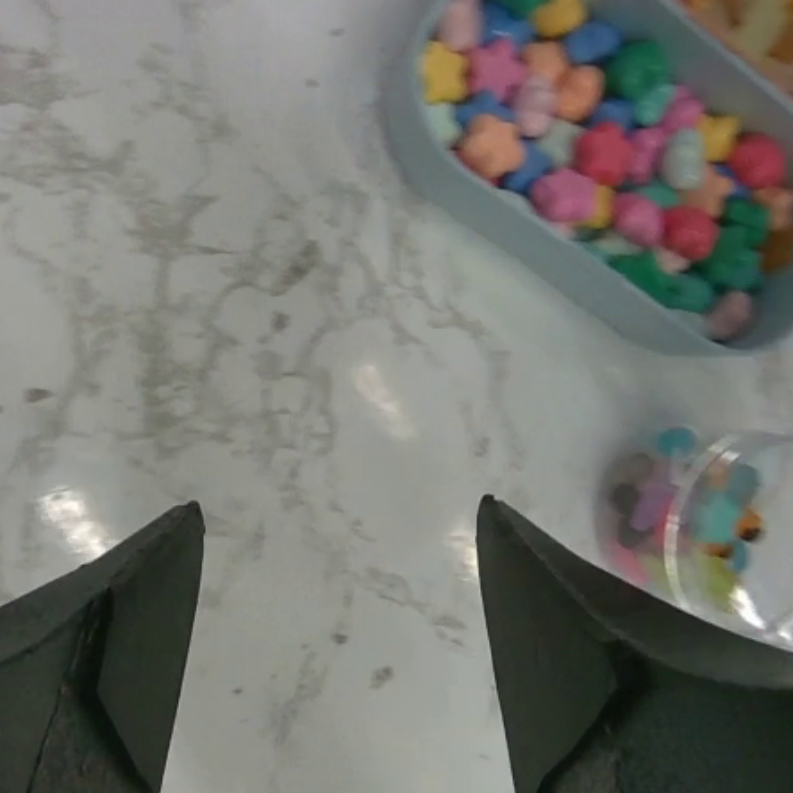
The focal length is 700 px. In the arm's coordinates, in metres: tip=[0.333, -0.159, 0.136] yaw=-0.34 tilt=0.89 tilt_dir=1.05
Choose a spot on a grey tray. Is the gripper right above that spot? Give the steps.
Grey tray: pixel (720, 79)
Where the gripper would land: (270, 477)
Error right in the picture ≈ 0.177 m
Error up in the picture ≈ 0.157 m
Picture right, in the arm's axes = (cos(yaw), sin(yaw)) = (cos(-0.34), sin(-0.34)) = (0.943, -0.333)
Picture up, in the arm's axes = (-sin(yaw), cos(yaw)) = (0.333, 0.943)
Move = error right · picture right + error up · picture up = 0.177 · (0.943, -0.333) + 0.157 · (0.333, 0.943) = (0.219, 0.089) m
Goal = tip + move = (0.333, -0.159) + (0.219, 0.089) = (0.552, -0.070) m
Distance to move = √(0.219² + 0.089²) = 0.236 m
Lined up (within 0.02 m)? 0.236 ≥ 0.02, so no
